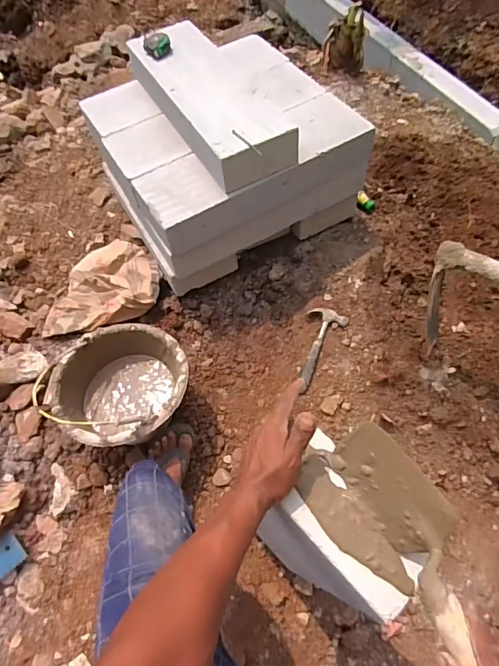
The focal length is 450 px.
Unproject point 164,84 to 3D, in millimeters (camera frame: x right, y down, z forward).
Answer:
(-223, -650, 1179)

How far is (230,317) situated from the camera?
1322 millimetres

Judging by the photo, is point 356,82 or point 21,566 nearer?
point 21,566

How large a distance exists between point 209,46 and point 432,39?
5.169ft

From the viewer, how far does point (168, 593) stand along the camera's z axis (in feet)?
1.198

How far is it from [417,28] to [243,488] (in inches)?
107.38

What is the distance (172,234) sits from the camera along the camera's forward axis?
1.085m

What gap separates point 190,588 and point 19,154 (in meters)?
1.922

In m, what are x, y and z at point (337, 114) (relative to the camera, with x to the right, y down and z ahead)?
(0.237, -0.589, 1.216)

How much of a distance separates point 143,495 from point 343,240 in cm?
105.0

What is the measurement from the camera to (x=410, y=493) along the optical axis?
0.487m

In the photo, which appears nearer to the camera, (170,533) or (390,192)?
(170,533)

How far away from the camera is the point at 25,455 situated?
117.0 centimetres

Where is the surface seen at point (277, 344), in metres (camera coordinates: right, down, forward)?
(0.079, 0.032, 1.296)

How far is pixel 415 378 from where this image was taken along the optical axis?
123.0 centimetres

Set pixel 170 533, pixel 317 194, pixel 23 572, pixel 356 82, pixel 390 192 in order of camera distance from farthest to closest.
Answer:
1. pixel 356 82
2. pixel 390 192
3. pixel 317 194
4. pixel 23 572
5. pixel 170 533

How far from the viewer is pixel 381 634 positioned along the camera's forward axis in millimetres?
1113

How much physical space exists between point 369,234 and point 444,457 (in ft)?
2.302

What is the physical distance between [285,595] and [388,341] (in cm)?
72.5

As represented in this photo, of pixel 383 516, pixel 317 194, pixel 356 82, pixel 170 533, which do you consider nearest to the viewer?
pixel 383 516

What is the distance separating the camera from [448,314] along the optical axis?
143.9 cm

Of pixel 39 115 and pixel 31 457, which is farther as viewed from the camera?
pixel 39 115

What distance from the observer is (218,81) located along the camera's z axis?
45.36 inches
